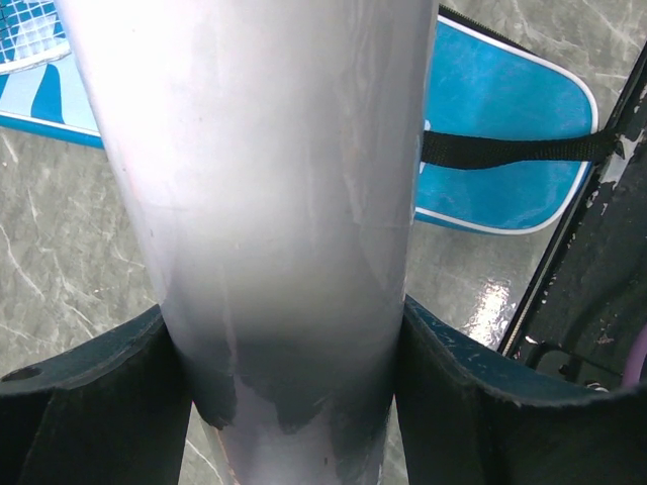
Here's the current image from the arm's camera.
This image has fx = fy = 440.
Prompt: How distant is the point at x=423, y=273 from the point at x=147, y=100 in meters? Answer in JSON.
Response: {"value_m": 0.241}

Prompt: At what distance from the camera does the point at x=513, y=107 appear in meters? Answer in JSON.
Response: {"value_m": 0.253}

Prompt: The point at x=147, y=100 or the point at x=515, y=302, which one's closer? Answer in JSON.
Response: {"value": "point at x=147, y=100"}

